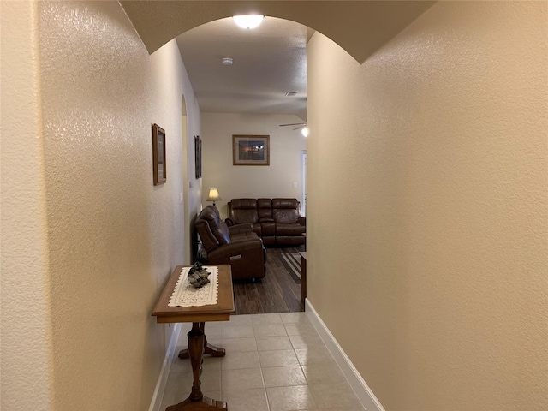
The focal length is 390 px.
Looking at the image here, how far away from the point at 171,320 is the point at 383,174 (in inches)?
54.4

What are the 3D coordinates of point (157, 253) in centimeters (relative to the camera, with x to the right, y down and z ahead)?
(-74, 31, 246)

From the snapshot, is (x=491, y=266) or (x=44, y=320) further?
(x=491, y=266)

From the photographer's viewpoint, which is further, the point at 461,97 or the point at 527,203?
the point at 461,97

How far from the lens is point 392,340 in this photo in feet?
6.41

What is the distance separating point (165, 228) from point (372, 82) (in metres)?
1.73

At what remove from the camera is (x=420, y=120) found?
5.35ft

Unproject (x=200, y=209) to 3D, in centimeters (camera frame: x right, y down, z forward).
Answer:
(-146, 8, 773)

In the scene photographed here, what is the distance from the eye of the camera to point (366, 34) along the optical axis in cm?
196

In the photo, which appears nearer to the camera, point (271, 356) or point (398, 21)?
point (398, 21)

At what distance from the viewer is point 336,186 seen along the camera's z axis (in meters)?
2.87

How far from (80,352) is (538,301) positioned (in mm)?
1244

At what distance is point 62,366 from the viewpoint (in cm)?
94

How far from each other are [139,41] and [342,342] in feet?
7.55

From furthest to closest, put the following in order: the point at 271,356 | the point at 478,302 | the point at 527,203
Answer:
the point at 271,356 > the point at 478,302 > the point at 527,203

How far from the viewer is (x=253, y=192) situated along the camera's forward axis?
27.4ft

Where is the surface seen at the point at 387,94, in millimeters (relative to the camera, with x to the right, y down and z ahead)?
(573, -560, 1954)

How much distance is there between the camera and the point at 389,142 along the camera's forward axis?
1.94 m

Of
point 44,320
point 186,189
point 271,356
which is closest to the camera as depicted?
point 44,320

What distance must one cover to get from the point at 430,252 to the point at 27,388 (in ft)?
4.62

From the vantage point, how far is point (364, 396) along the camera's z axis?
234 cm

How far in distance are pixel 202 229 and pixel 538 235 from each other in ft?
14.3

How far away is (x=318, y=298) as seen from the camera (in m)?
3.48
